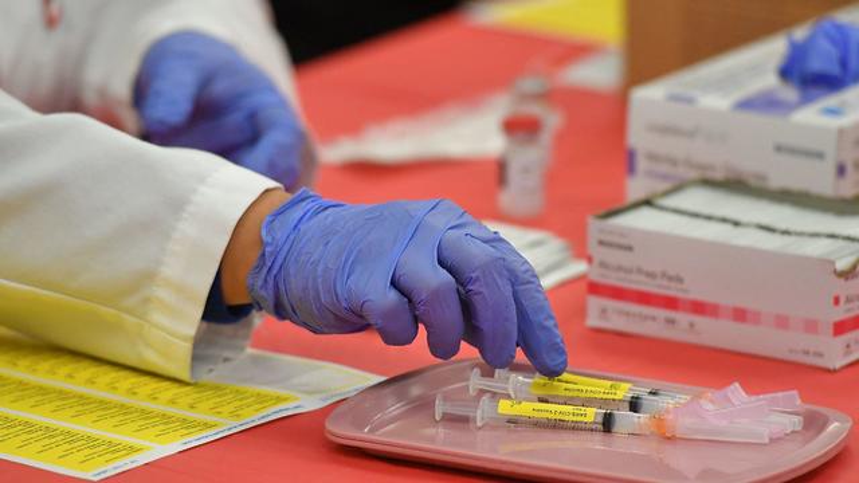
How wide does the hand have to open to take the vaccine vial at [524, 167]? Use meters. about 0.028 meters
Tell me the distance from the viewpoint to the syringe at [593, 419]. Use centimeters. about 98.3 centimeters
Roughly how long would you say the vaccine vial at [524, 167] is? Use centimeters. about 6.4 centimeters
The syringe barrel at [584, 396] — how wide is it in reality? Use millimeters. about 9 millimeters
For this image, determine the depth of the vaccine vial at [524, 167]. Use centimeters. about 134.5 centimeters
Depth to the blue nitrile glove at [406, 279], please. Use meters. about 0.974 meters
